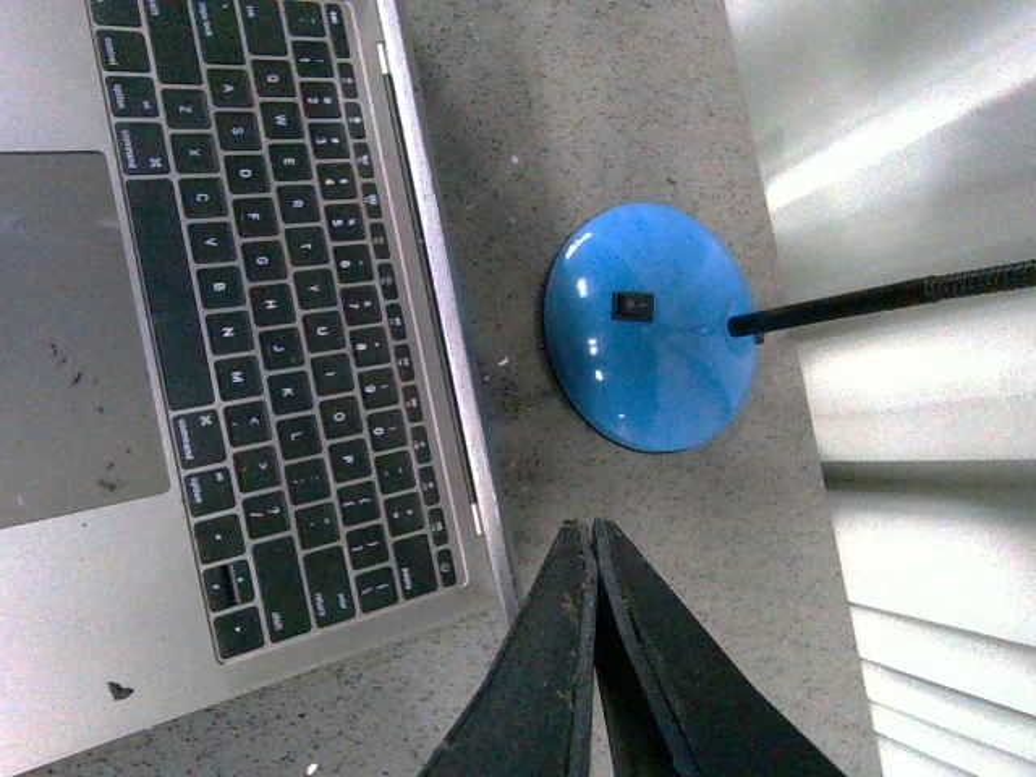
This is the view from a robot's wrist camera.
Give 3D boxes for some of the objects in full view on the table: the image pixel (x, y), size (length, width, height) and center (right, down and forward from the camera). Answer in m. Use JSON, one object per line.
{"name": "blue round object", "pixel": [640, 301], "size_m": [0.130, 0.118, 0.034], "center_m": [0.071, -0.032, 0.336]}

